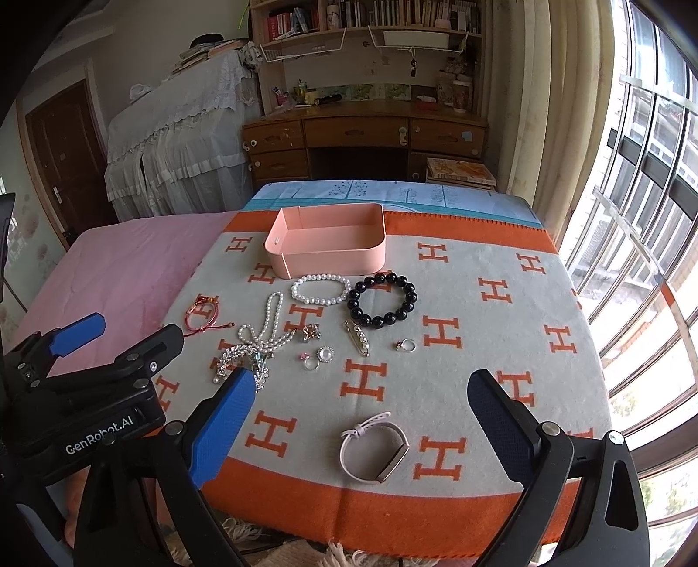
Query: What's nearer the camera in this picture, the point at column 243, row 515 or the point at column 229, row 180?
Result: The point at column 243, row 515 is closer to the camera.
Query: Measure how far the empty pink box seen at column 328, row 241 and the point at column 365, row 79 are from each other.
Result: Roughly 1.466 m in a straight line.
